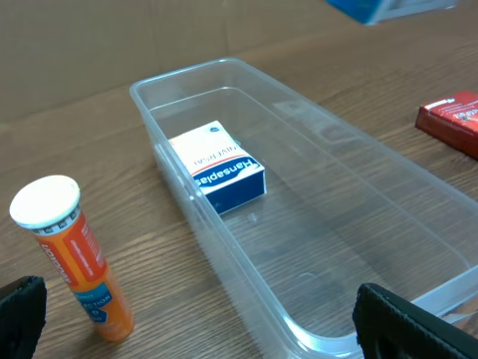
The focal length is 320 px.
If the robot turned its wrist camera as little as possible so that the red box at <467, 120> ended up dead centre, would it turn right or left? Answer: right
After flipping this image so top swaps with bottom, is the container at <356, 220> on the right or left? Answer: right
